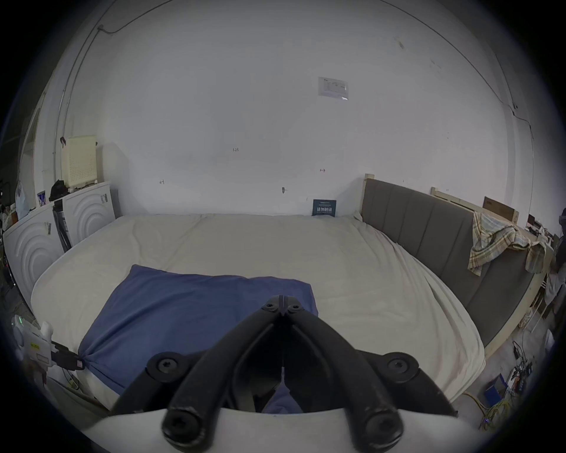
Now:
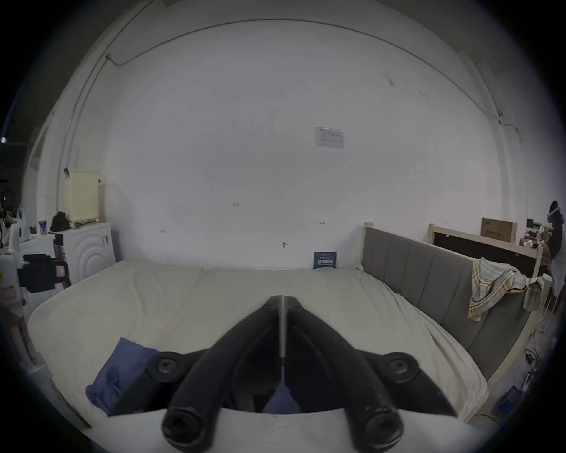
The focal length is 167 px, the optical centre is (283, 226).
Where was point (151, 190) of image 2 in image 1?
[149, 143]
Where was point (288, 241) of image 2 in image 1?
[287, 187]
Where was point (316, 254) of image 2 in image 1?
[315, 201]
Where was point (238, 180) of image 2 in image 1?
[238, 125]
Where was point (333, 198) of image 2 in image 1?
[335, 147]
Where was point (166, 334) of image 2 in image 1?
[160, 273]
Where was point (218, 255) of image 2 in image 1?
[217, 202]
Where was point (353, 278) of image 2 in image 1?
[351, 226]
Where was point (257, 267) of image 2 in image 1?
[256, 213]
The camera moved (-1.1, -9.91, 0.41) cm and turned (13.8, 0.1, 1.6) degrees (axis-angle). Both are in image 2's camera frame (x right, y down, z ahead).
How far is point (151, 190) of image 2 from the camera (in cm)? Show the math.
Same point in image 1: (149, 143)
Lens distortion: too large to triangulate
Depth ≈ 109.0 cm
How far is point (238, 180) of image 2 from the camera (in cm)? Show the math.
Same point in image 1: (238, 125)
Lens distortion: too large to triangulate
Depth ≈ 112.0 cm
